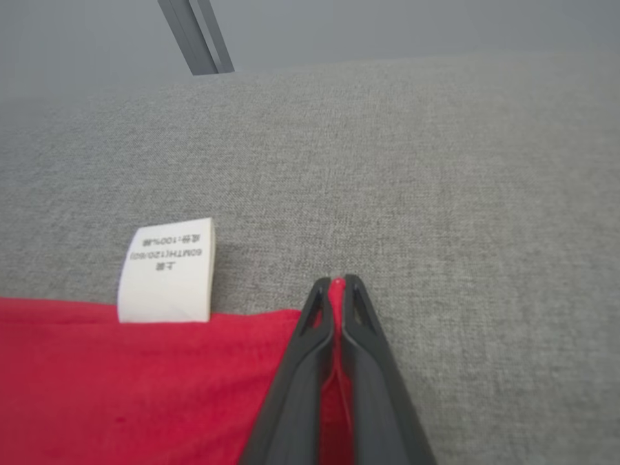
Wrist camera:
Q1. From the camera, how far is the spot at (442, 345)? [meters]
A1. About 0.077 meters.

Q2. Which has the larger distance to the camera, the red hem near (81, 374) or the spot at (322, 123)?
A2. The more distant is the spot at (322, 123).

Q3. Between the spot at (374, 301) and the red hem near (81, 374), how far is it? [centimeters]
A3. Roughly 8.6 centimeters.

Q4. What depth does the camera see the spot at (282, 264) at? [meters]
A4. The depth is 0.103 meters.

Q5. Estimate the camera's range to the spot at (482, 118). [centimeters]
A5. Around 13.5 centimeters.

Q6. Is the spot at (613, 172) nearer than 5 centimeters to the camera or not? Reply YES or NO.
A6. NO

